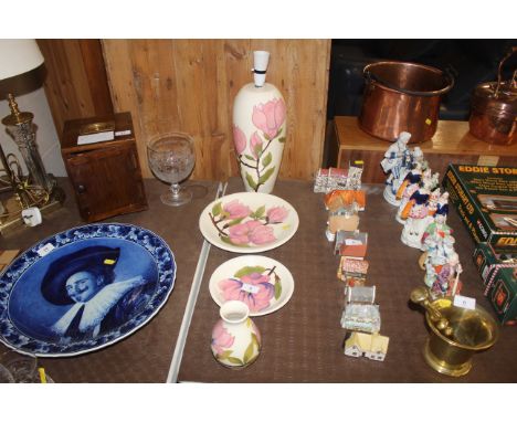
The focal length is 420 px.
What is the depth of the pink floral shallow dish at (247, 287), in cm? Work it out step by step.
Endpoints: (208, 285), (294, 285)
True span ≈ 21.4 cm
Span in the image = 294 - 208 = 86 px
Depth = focal length * true span / span in the image = 420 * 21.4 / 86 = 104.5 cm
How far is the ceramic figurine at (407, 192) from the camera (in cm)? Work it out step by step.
Endpoints: (417, 163), (400, 223)
True span ≈ 18.4 cm
Span in the image = sqrt((417 - 400)^2 + (223 - 163)^2) = 62 px
Depth = focal length * true span / span in the image = 420 * 18.4 / 62 = 124.6 cm
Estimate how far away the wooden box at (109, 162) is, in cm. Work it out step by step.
Endpoints: (91, 117), (110, 218)
True span ≈ 29.3 cm
Span in the image = sqrt((110 - 91)^2 + (218 - 117)^2) = 103 px
Depth = focal length * true span / span in the image = 420 * 29.3 / 103 = 119.5 cm
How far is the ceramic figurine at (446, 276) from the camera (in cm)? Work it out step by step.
Endpoints: (450, 254), (450, 295)
True span ≈ 9.7 cm
Span in the image = 295 - 254 = 41 px
Depth = focal length * true span / span in the image = 420 * 9.7 / 41 = 99.4 cm
